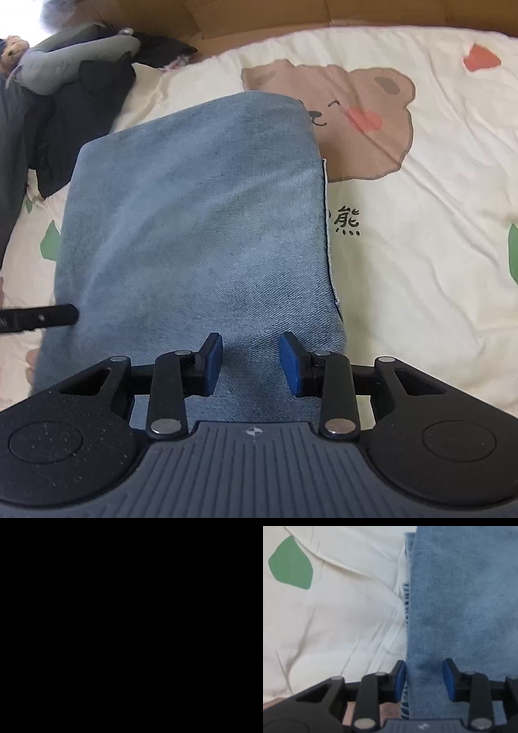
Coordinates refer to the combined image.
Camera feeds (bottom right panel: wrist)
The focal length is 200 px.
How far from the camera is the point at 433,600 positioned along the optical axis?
0.168 metres

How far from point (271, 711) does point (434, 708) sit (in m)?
0.126

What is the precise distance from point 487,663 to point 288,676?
0.203 metres

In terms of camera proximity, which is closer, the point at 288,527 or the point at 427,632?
the point at 427,632

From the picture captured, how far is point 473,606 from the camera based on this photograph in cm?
17.7

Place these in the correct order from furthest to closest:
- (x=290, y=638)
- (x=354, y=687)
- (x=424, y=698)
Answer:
(x=290, y=638)
(x=424, y=698)
(x=354, y=687)

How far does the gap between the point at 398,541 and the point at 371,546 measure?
0.038 meters

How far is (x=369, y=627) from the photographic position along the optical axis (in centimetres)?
21.5

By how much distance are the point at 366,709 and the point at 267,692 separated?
0.570ft

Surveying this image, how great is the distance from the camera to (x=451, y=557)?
7.06 inches

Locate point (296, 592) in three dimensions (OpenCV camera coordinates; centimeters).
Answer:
(-10.8, -3.9, 20.6)

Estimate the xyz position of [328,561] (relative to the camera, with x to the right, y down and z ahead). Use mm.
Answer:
(-75, -78, 219)

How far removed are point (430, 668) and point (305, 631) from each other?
0.441 ft

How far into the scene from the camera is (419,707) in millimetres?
151

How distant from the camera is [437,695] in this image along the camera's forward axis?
15.5cm

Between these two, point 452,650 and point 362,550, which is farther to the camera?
point 362,550

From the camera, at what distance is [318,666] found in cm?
19.8

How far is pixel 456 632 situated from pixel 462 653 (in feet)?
0.064

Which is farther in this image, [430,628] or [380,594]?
[380,594]

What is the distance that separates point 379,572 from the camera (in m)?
0.228

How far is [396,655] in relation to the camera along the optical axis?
21.1 centimetres

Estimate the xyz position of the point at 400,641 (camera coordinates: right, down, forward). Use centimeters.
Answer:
(1.1, 1.3, 21.6)

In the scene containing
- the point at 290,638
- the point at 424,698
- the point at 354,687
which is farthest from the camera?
the point at 290,638
